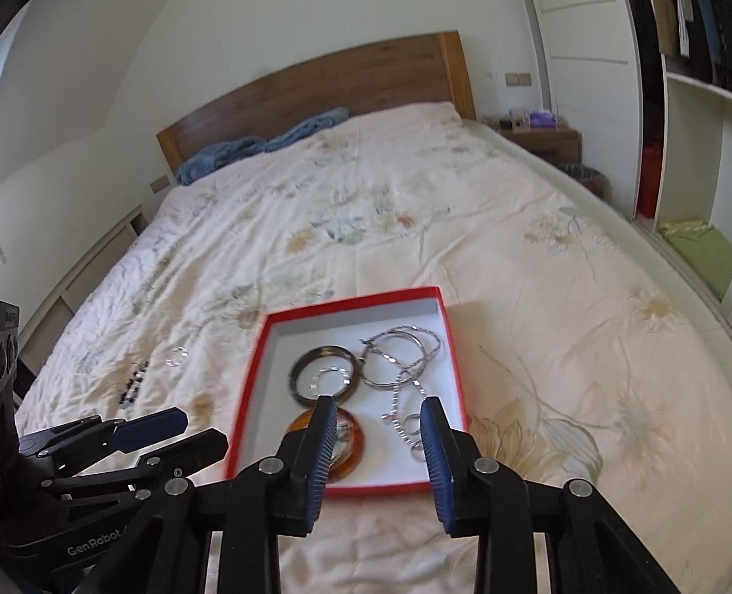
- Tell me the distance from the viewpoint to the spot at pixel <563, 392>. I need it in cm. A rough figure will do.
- The depth is 23 cm.
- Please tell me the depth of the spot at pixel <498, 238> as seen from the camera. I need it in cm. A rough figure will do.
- Roughly 41 cm.
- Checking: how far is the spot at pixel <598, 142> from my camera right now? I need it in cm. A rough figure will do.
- The spot at pixel <598, 142> sits about 110 cm away.
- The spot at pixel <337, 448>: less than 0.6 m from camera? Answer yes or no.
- Yes
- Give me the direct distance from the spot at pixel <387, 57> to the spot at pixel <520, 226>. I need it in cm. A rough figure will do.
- Roughly 150 cm in a straight line.
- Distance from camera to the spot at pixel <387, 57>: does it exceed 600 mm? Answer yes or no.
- Yes
